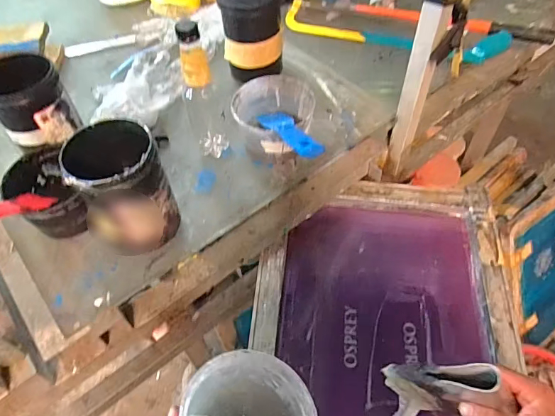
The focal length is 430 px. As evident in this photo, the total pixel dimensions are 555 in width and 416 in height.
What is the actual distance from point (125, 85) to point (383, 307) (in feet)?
1.893

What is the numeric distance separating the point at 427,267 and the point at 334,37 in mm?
498

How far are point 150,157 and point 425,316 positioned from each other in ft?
1.561

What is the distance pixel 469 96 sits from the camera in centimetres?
85.6

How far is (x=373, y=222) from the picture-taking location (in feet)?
2.509

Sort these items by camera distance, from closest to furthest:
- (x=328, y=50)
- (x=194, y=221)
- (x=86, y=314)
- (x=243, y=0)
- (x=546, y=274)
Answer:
(x=86, y=314) → (x=194, y=221) → (x=243, y=0) → (x=328, y=50) → (x=546, y=274)

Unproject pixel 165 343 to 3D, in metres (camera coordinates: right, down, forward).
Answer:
(-0.171, 0.206, 0.649)

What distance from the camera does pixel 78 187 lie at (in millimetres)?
479

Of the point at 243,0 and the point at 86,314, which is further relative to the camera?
the point at 243,0

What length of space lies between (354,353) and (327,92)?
17.66 inches

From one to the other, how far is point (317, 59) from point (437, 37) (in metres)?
0.329

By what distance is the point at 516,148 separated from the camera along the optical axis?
1.266m

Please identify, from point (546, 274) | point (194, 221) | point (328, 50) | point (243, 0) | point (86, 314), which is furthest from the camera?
point (546, 274)

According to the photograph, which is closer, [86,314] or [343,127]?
[86,314]

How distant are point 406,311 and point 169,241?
1.251 ft

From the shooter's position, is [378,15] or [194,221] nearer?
[194,221]

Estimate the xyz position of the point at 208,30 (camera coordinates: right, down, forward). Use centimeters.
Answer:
(-14.1, -36.2, 87.0)

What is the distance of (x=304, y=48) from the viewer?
87.2 cm

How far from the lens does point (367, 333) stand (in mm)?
656

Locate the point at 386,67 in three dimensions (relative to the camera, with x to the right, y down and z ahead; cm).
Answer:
(20.7, -26.7, 81.4)

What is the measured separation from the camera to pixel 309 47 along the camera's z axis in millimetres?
873

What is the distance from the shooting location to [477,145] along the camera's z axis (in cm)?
118.8

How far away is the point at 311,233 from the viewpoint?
2.479ft
